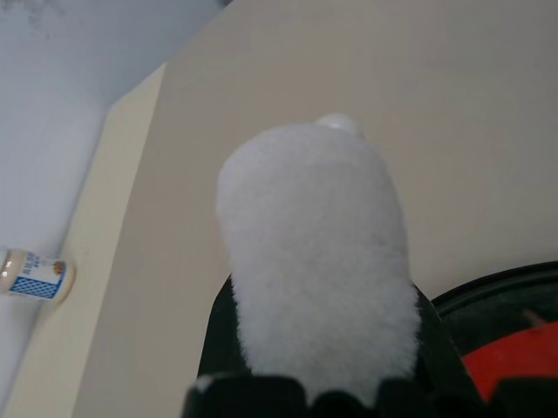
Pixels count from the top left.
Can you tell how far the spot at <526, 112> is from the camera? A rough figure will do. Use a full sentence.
Along the camera's viewing axis, the spot at <526, 112> is 0.17 m out.
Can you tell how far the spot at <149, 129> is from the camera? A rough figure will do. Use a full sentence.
Along the camera's viewing axis, the spot at <149, 129> is 0.50 m out.
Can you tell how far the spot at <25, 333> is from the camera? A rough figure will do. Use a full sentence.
Along the camera's viewing axis, the spot at <25, 333> is 0.47 m out.
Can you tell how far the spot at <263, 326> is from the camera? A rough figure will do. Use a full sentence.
Along the camera's viewing axis, the spot at <263, 326> is 0.06 m out.
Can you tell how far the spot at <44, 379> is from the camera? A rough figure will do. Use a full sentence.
Along the camera's viewing axis, the spot at <44, 379> is 0.41 m out.
